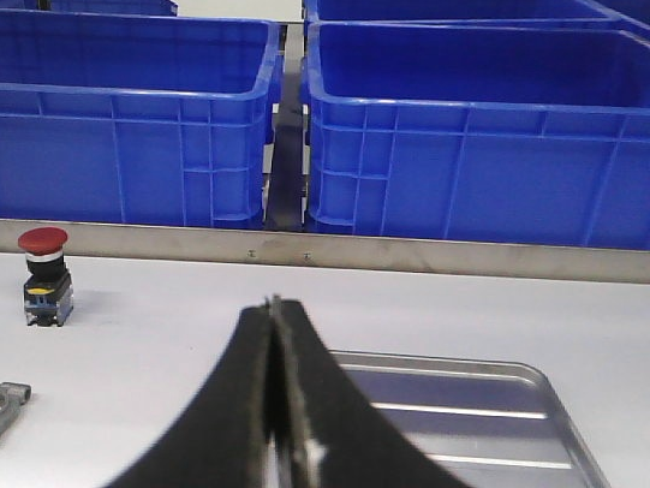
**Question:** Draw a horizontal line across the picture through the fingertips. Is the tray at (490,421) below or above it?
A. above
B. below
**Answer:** B. below

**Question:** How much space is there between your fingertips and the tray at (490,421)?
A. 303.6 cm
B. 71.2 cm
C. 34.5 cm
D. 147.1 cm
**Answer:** C. 34.5 cm

